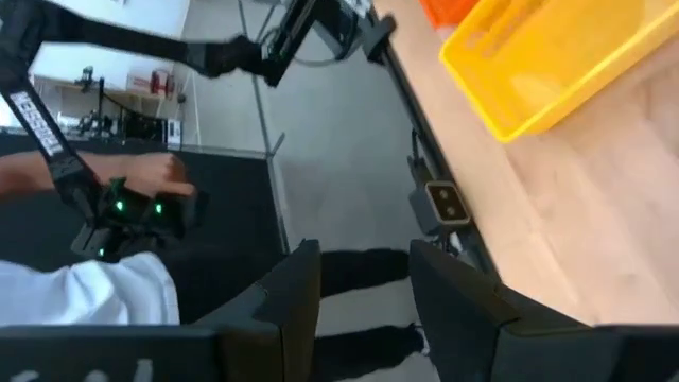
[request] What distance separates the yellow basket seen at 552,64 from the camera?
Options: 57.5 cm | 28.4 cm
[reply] 28.4 cm
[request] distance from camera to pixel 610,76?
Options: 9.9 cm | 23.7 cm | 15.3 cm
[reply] 23.7 cm
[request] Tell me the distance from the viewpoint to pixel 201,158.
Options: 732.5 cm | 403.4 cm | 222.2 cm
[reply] 222.2 cm
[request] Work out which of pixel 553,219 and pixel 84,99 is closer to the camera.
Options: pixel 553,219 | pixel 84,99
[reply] pixel 553,219
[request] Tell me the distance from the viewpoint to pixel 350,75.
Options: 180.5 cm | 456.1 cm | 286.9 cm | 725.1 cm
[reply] 180.5 cm
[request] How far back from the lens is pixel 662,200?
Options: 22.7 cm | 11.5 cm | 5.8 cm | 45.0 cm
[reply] 22.7 cm
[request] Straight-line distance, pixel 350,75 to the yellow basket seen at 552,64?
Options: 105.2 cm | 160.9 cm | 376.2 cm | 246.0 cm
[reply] 160.9 cm
